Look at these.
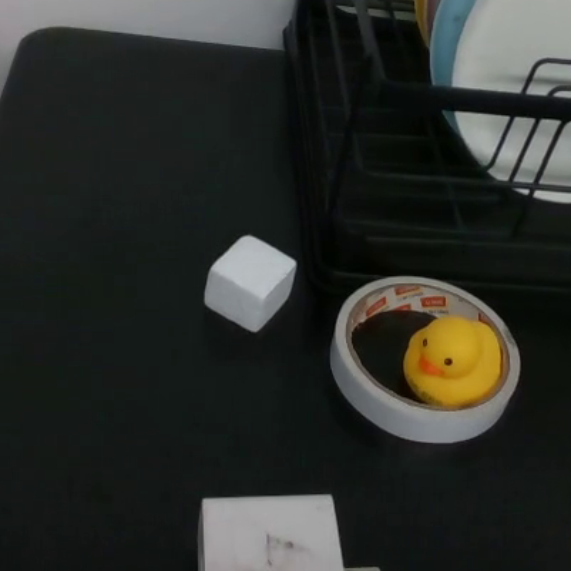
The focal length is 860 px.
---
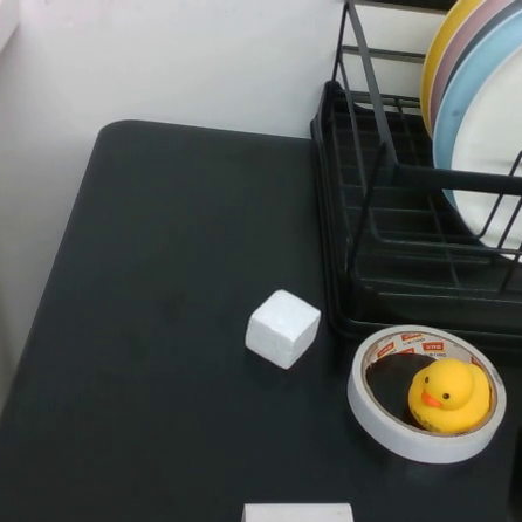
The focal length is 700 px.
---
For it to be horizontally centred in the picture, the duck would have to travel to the left.
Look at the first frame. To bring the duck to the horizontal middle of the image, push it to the left.
